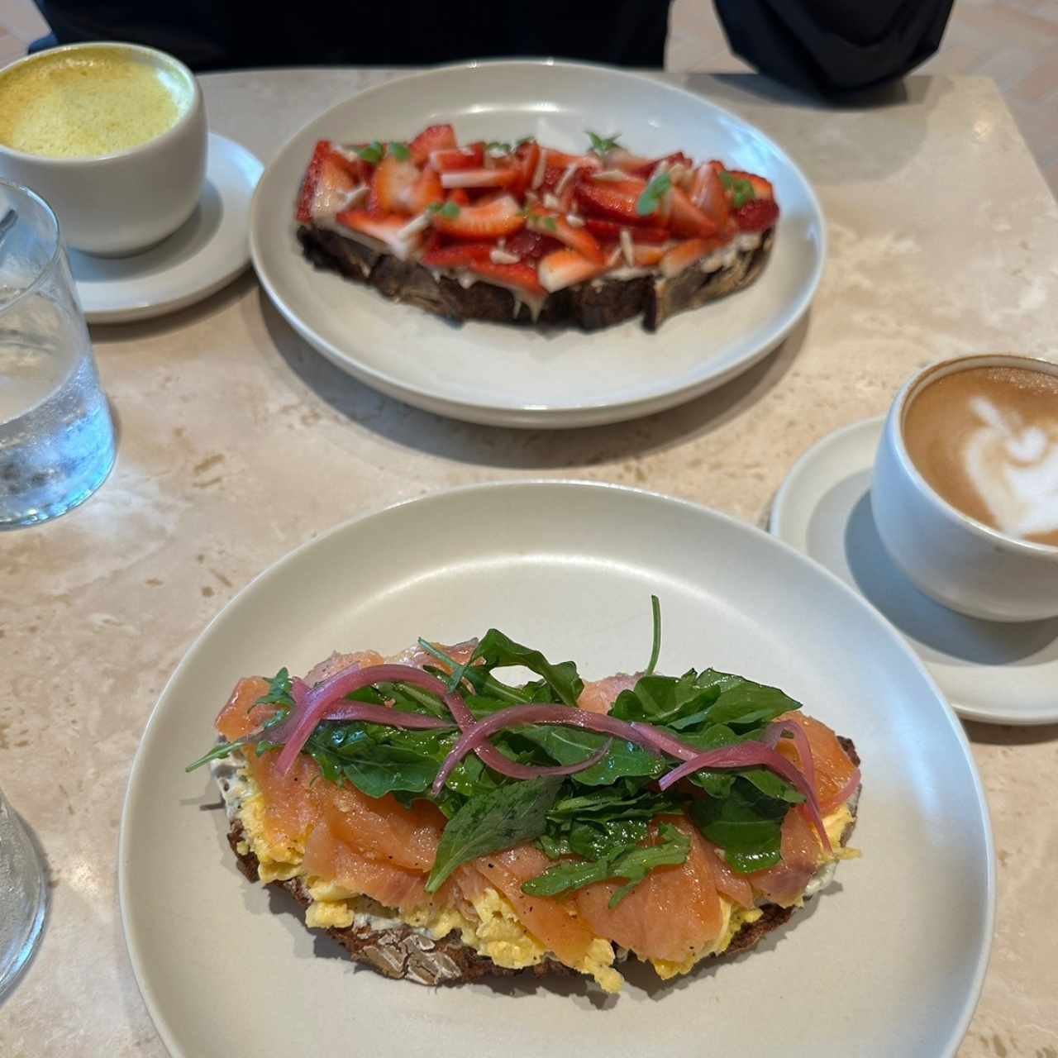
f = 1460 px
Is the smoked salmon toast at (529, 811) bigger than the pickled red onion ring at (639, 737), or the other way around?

smoked salmon toast

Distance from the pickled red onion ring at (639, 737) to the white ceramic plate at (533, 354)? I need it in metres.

0.241

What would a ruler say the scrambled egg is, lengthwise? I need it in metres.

0.177

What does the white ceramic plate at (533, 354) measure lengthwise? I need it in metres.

0.247

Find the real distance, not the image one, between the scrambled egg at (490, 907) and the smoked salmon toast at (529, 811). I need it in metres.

0.029

